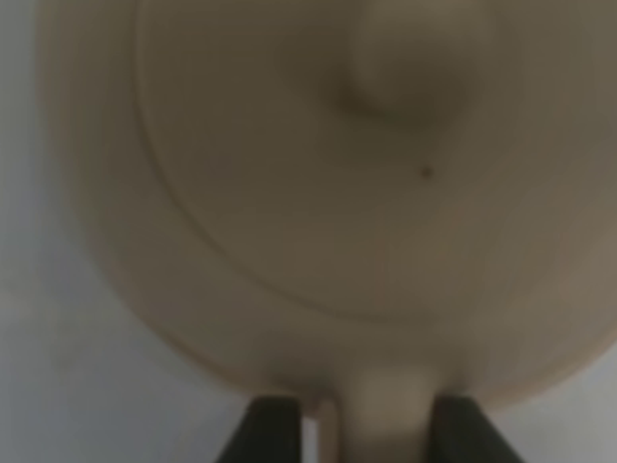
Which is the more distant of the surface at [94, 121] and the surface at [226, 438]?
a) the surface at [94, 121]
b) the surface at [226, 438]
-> a
